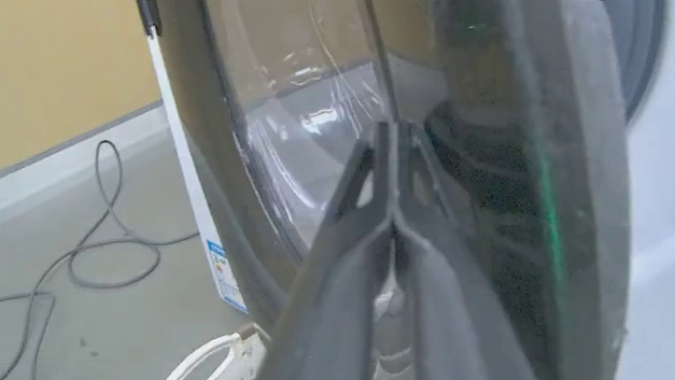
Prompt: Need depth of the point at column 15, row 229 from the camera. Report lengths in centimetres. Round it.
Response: The point at column 15, row 229 sits about 101 centimetres away.

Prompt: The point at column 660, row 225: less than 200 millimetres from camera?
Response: no

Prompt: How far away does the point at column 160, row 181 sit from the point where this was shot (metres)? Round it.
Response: It's roughly 1.10 metres from the lens.

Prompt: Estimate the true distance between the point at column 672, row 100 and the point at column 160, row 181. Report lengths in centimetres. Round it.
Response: Best guess: 98 centimetres.

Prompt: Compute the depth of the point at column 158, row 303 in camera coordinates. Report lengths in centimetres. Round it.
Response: Estimated at 83 centimetres.

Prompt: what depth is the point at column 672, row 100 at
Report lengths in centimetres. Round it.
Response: About 28 centimetres from the camera.

